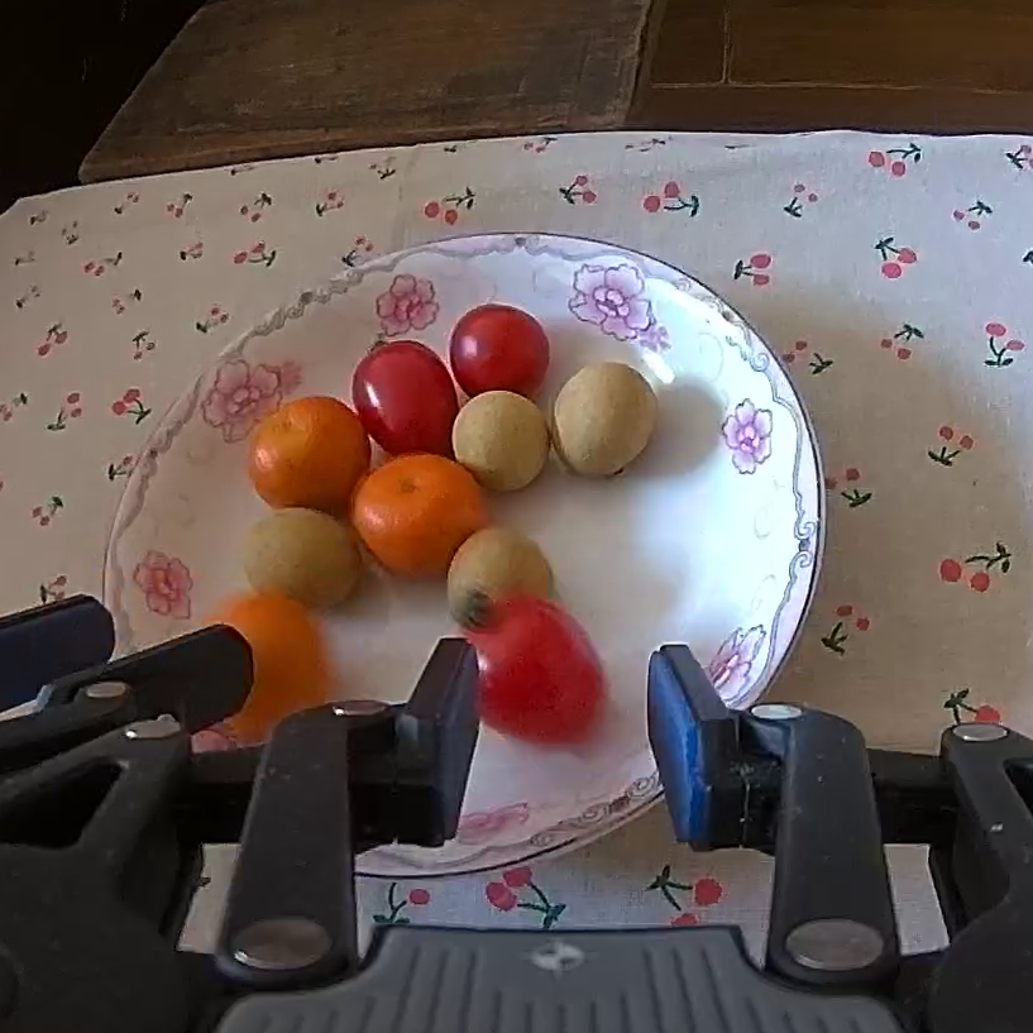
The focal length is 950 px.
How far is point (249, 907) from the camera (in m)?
0.061
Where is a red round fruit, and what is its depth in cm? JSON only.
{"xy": [495, 347], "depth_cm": 25.8}
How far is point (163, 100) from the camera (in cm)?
43.6
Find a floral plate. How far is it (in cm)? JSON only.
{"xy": [698, 546], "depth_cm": 23.3}
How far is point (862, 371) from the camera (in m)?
0.267
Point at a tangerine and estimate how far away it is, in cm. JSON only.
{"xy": [417, 506], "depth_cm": 23.1}
